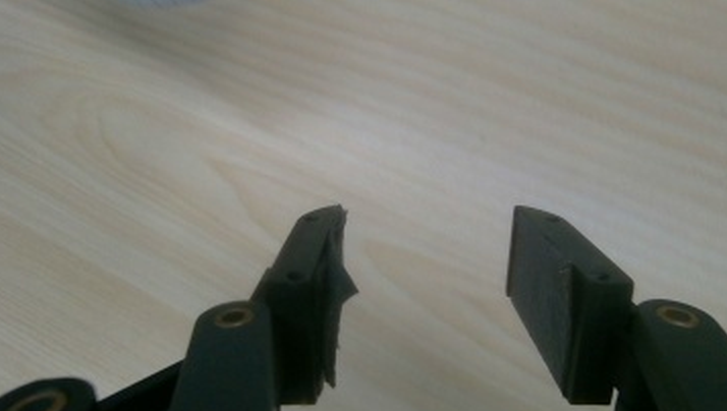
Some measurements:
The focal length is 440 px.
Operator: Give me the range from the camera to the spot at (227,314).
Robot: 71 mm.
Operator: Tell me how far into the scene the spot at (161,298) sits, measured from the camera.
Robot: 218 mm.
Operator: Tell me which of the spot at (556,43) and the spot at (29,265) sits nearer to the lens.
Robot: The spot at (556,43).
Operator: Give the depth of the spot at (396,194) relative to the camera.
Robot: 202 mm.
Operator: Let me know the depth of the spot at (218,281).
Robot: 213 mm.
Operator: If I'm looking through this camera, how far away is the spot at (163,125)?
Robot: 228 mm.
